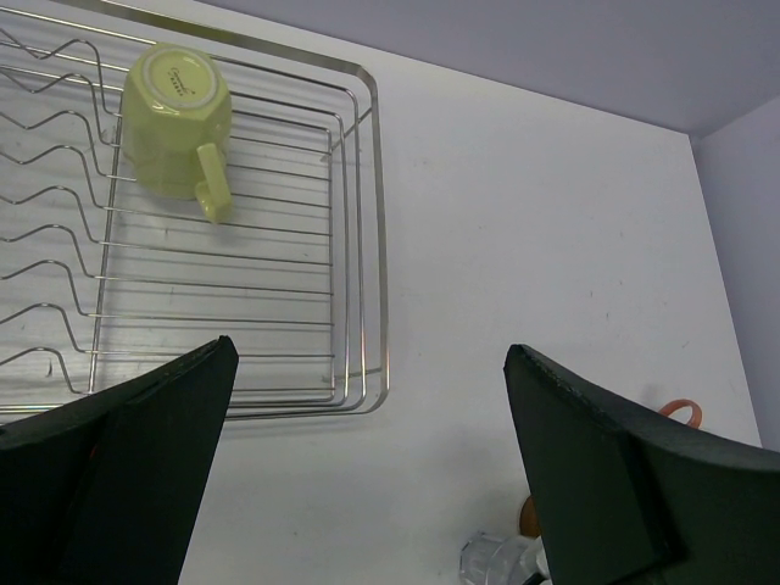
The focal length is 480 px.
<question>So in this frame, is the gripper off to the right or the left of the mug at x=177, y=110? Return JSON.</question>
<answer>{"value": "right"}</answer>
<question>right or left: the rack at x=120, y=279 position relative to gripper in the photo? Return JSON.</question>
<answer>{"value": "left"}</answer>
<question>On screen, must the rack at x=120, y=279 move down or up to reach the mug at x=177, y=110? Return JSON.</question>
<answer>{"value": "up"}</answer>
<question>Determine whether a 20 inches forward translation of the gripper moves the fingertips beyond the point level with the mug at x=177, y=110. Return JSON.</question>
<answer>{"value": true}</answer>
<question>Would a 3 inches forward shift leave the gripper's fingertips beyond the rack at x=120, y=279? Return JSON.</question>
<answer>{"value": false}</answer>
